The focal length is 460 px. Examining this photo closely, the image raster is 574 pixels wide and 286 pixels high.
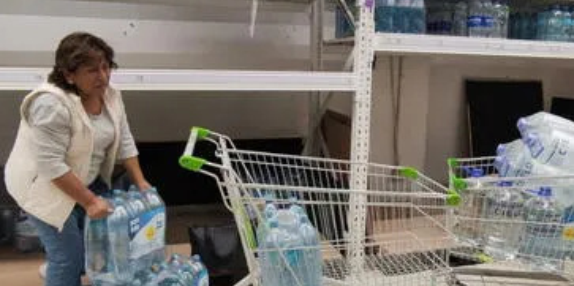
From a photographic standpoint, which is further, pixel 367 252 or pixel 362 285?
pixel 367 252

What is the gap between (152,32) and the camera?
3281 millimetres

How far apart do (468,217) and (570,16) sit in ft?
6.81

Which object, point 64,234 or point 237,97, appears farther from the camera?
point 237,97

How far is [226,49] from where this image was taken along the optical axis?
342cm

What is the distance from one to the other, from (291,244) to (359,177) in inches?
39.2

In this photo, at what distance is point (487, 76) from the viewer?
3.96m

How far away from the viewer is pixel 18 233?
107 inches

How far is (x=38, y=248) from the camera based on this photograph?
2735mm

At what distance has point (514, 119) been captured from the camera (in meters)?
3.92

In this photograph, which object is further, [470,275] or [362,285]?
[470,275]

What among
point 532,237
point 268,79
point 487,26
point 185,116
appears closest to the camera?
point 532,237

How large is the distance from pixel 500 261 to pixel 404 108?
2.07m

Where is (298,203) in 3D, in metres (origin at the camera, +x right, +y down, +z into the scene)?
(0.04, 0.22, 1.68)

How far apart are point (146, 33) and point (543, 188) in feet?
8.73

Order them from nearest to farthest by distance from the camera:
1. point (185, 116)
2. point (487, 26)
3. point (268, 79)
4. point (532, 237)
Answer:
point (532, 237) < point (268, 79) < point (487, 26) < point (185, 116)

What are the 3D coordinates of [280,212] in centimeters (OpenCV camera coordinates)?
(-2, 26, 175)

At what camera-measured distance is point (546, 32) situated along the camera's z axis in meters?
3.11

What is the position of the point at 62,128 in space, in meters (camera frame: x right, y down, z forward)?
(-0.86, -0.06, 1.85)

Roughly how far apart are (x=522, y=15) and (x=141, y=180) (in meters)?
2.91

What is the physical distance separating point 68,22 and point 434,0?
245 centimetres

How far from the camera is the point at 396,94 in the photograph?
372 centimetres

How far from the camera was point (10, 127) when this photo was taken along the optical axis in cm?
327
